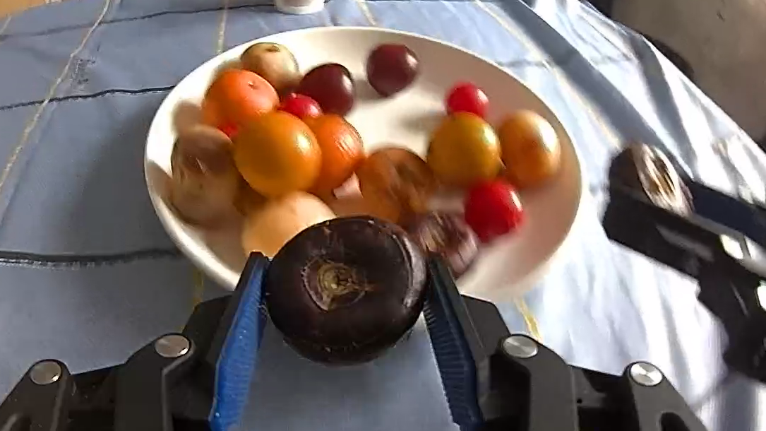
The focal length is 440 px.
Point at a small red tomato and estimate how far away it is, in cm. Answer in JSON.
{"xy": [493, 210], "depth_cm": 20.8}
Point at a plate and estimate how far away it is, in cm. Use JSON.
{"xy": [510, 264], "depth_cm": 19.9}
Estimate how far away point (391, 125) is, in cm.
29.7
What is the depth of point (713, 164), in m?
0.287
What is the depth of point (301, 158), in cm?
18.7
